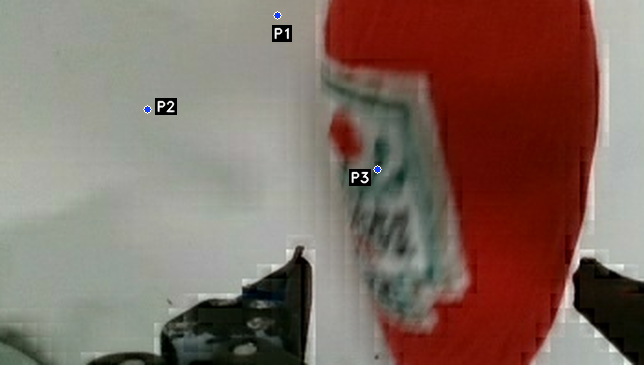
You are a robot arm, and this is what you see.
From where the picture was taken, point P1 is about 194 mm away.
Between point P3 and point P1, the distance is 66 mm.
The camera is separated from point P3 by 170 mm.
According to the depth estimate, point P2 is 189 mm from the camera.
